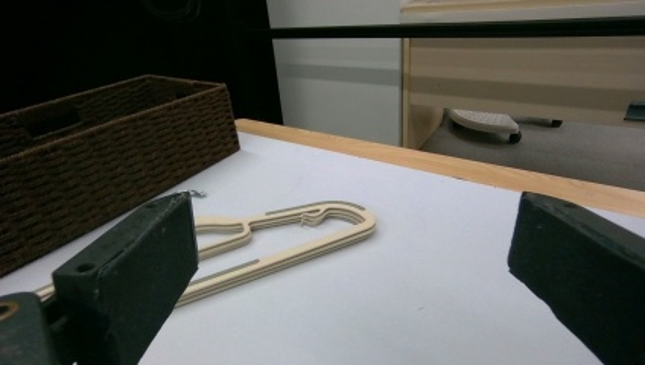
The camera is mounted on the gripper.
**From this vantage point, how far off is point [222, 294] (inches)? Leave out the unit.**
13

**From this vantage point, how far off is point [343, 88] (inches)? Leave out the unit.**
64

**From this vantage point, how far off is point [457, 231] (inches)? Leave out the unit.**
14

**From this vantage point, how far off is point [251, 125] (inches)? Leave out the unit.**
29

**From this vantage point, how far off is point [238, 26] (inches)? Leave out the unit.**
56

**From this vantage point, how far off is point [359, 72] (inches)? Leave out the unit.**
61

